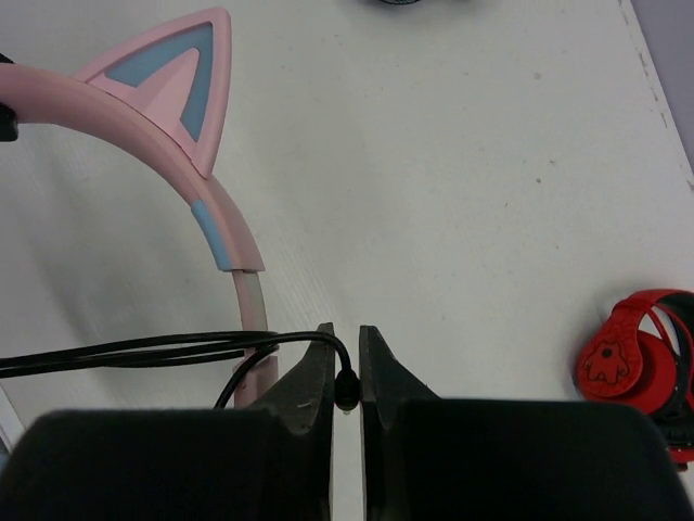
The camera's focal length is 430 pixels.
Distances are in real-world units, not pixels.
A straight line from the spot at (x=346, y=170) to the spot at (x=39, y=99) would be 262 mm long.
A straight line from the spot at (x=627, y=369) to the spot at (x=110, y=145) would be 462 mm long.
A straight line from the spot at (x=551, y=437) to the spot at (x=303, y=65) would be 380 mm long.
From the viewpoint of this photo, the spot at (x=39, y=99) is 125 mm away.
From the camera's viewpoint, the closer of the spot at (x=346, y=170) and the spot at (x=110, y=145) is the spot at (x=110, y=145).
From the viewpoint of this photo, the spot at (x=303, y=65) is 361 mm away.
